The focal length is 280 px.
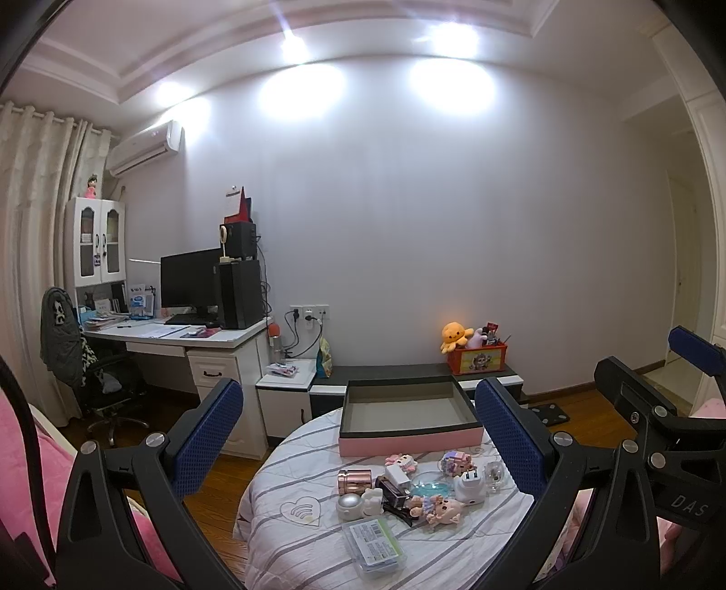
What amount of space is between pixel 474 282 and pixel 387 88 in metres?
1.371

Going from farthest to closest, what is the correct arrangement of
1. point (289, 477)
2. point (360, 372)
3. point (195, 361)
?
point (360, 372)
point (195, 361)
point (289, 477)

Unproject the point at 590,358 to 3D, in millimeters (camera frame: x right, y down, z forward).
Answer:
(1772, 451, 1534)

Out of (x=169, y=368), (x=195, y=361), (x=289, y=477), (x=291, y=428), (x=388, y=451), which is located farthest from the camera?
(x=169, y=368)

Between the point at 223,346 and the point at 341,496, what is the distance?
3.387 feet

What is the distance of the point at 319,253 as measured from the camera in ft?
5.236

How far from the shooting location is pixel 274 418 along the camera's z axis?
136.3cm

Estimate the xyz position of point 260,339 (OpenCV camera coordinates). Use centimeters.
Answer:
(-52.7, 22.2, 146.6)

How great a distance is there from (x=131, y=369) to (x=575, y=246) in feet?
10.095

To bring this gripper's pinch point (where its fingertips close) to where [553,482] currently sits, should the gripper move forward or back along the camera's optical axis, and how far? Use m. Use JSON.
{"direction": "back", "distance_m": 0.083}

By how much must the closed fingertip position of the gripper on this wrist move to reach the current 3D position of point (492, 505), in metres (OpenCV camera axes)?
(0.200, 0.268, 0.158)

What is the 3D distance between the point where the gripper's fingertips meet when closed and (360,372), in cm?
148.3

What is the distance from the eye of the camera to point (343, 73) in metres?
1.436

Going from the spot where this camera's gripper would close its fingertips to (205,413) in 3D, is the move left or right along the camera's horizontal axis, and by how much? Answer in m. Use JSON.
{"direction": "left", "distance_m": 0.054}

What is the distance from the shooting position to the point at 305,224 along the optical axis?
1582 mm

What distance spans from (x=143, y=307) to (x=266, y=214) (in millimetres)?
1241

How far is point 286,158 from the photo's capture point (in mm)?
1542

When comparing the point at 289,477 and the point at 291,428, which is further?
the point at 291,428

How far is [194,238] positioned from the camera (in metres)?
1.653

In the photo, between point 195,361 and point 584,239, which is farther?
point 584,239

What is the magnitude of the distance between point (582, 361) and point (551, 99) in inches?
79.38

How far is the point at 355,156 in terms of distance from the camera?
1.511 m

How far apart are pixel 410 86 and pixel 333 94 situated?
512mm

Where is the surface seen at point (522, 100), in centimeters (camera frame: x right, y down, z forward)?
(118.4, -142.3, 135.4)

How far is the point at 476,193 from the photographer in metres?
1.481

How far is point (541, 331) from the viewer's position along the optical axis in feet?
5.080

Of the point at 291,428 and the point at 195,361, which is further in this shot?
the point at 291,428
